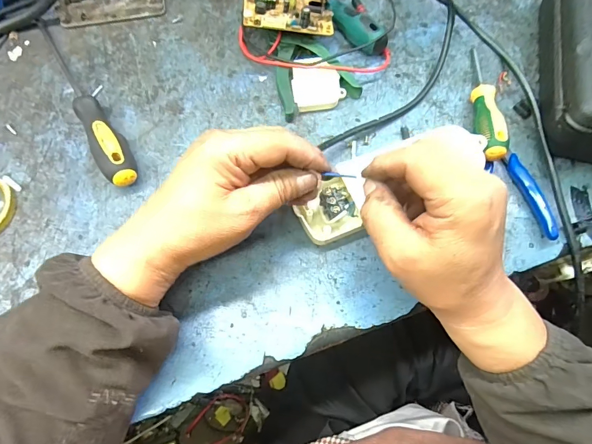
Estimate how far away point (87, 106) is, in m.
0.37
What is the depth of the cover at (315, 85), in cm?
40.1
